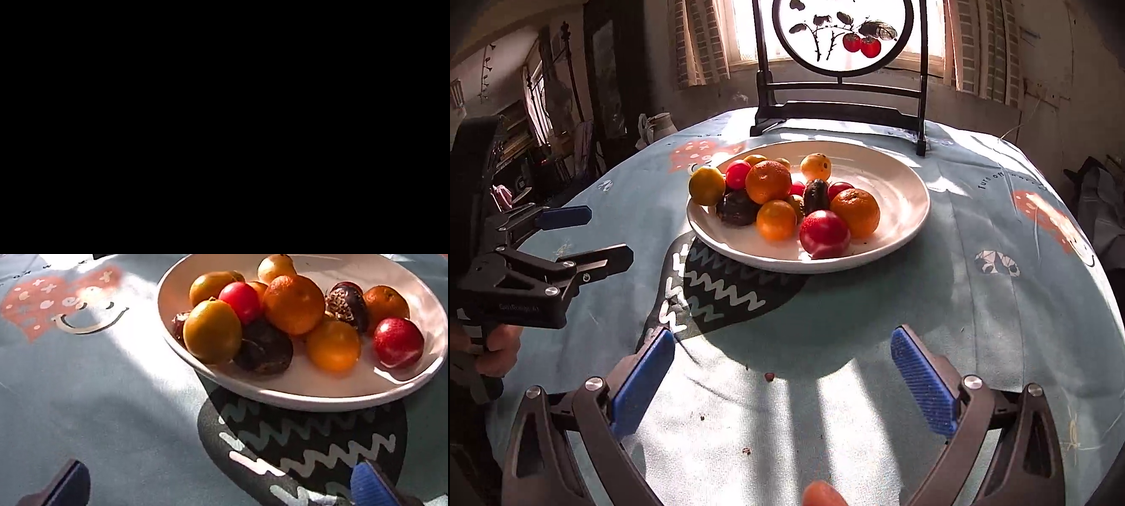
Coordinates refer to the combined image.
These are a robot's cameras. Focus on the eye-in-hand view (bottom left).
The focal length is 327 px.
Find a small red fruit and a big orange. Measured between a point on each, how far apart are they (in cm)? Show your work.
Small red fruit: at (240, 300), depth ≈ 22.8 cm
Big orange: at (293, 303), depth ≈ 21.5 cm
Difference across the image ≈ 3.6 cm
Depth difference = 22.8 - 21.5 = 1.3 cm
Straight-line distance = √(difference across the image² + depth difference²) = √(3.6² + 1.3²) = 3.8 cm
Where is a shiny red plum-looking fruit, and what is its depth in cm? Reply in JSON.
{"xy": [398, 342], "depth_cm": 20.4}
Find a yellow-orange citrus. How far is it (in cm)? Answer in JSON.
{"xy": [211, 331], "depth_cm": 19.5}
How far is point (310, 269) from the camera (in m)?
0.347
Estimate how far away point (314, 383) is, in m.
0.223
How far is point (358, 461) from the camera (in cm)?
18.4
